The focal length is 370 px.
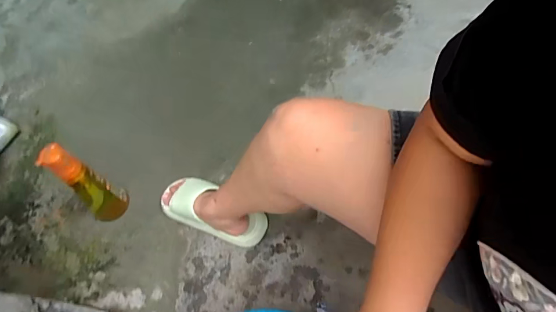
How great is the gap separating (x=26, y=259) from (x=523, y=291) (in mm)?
1004

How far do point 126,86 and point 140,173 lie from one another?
316 millimetres

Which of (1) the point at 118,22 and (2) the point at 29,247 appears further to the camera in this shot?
(1) the point at 118,22

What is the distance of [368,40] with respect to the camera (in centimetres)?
109.5

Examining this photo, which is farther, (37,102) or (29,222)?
(37,102)

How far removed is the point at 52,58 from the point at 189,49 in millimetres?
433

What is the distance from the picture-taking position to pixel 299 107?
0.461 meters

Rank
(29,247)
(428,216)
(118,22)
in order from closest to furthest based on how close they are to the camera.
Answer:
(428,216)
(29,247)
(118,22)

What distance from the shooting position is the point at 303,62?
3.651 feet

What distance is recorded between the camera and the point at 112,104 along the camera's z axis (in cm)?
113.0

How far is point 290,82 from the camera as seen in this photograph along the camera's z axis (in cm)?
107.7

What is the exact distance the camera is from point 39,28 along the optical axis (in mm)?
1195

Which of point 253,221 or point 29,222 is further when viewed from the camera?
point 29,222

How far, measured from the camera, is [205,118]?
3.513 feet

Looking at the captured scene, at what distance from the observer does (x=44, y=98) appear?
1.122m

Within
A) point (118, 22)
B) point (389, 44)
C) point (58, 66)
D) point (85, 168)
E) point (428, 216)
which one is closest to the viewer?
point (428, 216)

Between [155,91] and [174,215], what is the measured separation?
1.522 feet

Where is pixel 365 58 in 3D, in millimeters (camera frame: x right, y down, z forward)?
(252, -279, 1053)

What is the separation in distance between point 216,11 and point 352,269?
3.220 ft

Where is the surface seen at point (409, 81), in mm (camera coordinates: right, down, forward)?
(350, -199, 978)

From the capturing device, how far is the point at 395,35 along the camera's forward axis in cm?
109.2

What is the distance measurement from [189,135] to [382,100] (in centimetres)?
54.7

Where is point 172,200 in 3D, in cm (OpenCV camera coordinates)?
(-24.8, 10.6, 86.1)
